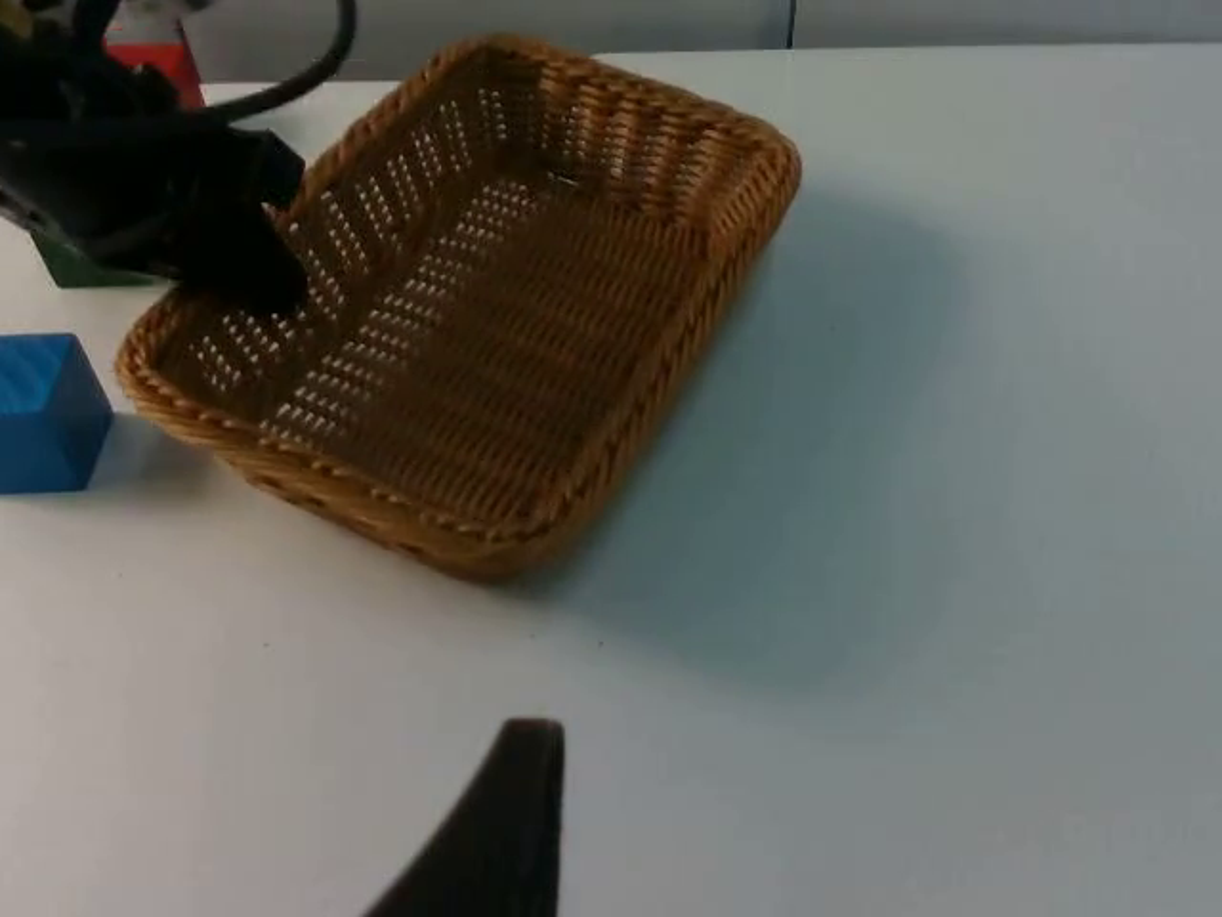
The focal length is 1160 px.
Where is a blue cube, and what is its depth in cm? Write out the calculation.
Position in the image: (44, 409)
Edge pixels: (57, 335), (57, 491)
Size in the image = 491 - 335 = 156 px
Actual size ~ 6.8 cm
Distance from the camera = focal length * actual size / size in the image = 1160 * 6.8 / 156 = 50.6 cm
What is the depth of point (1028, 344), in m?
0.565
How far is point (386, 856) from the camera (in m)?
0.405
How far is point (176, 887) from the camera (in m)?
0.400
